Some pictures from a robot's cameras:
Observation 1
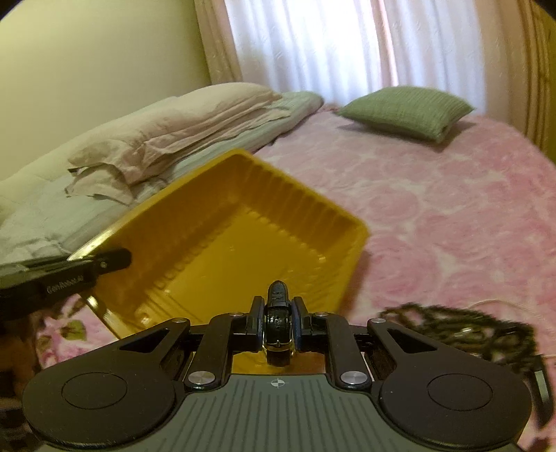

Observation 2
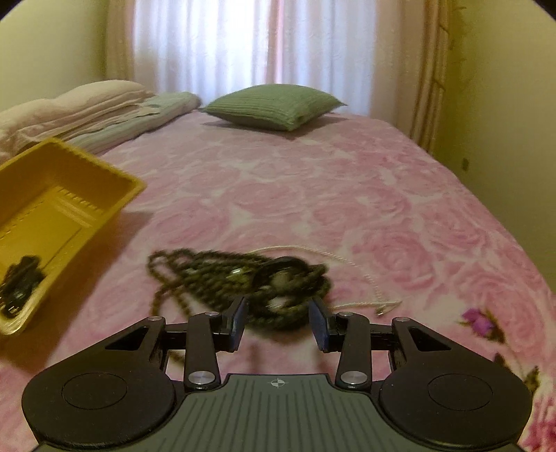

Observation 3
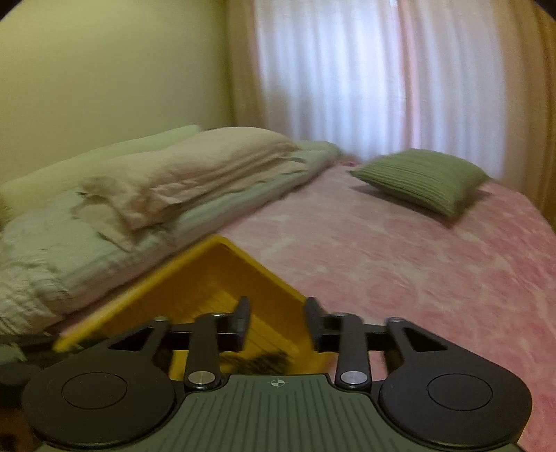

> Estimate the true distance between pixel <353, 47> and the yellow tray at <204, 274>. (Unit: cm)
187.3cm
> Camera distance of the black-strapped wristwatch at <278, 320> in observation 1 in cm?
10.8cm
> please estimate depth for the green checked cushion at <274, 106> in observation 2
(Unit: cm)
75.6cm
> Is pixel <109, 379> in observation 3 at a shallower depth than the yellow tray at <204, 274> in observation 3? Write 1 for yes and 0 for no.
1
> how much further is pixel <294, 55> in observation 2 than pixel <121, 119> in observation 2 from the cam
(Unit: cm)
72.4cm
